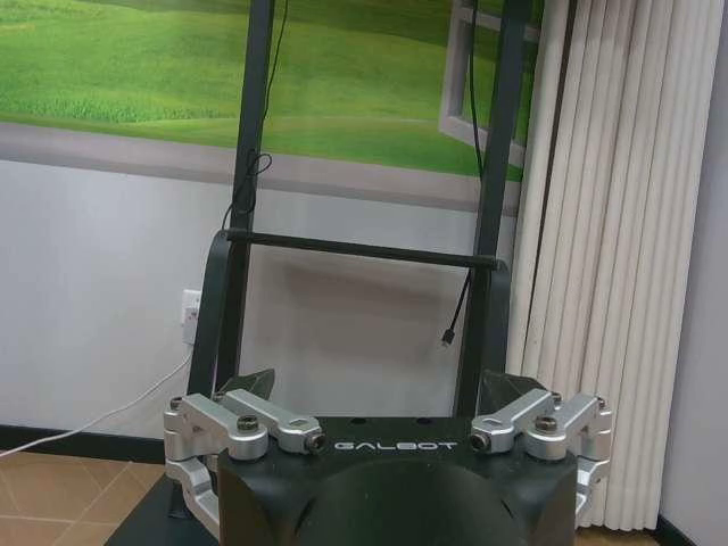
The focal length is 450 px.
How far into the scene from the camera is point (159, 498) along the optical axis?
0.81 meters

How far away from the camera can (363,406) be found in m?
1.09

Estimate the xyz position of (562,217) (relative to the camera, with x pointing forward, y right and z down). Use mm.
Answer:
(923, 425, -124)

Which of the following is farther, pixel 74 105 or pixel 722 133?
pixel 74 105

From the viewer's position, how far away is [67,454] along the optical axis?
106.4 cm

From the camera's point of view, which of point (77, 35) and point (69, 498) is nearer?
point (69, 498)

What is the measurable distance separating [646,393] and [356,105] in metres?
0.90

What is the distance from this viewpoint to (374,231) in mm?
1059

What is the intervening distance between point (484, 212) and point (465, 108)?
0.944 ft

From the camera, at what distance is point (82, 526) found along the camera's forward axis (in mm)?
843

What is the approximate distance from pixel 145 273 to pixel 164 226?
0.394 ft

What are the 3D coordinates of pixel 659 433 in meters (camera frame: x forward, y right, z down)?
(0.956, 0.652, 0.340)

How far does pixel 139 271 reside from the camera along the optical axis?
1045 millimetres

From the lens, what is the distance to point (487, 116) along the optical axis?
3.423 ft

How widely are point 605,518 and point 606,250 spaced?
23.02 inches

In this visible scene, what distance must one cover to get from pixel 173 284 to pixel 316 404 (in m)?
0.45

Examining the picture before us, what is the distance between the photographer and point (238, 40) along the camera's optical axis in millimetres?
1009

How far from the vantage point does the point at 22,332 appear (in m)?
1.05

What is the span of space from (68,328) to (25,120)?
489 millimetres

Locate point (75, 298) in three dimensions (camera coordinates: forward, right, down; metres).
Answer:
(1.046, -0.671, 0.050)
